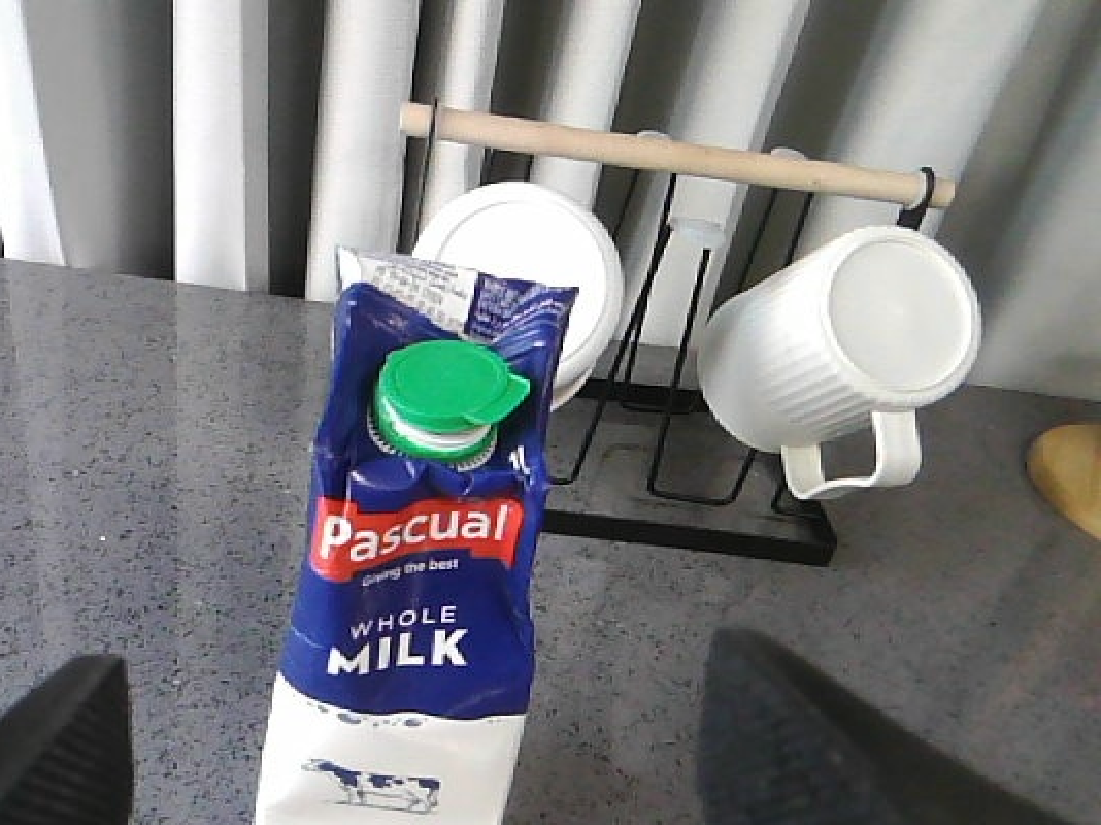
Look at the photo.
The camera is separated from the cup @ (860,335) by 40 cm.
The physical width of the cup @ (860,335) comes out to 11 cm.
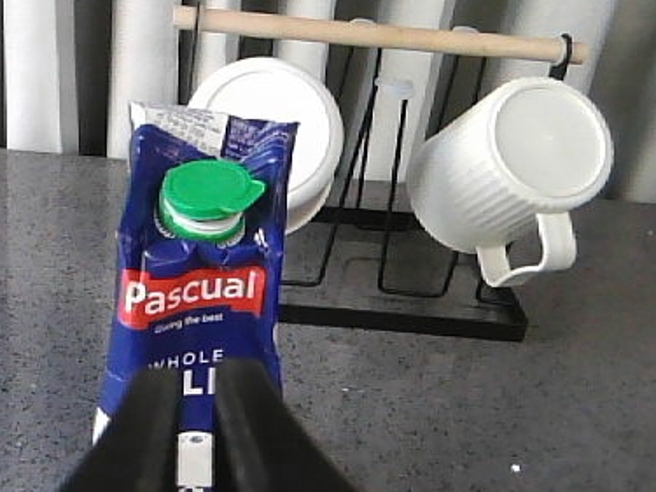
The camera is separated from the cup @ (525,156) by 46 cm.
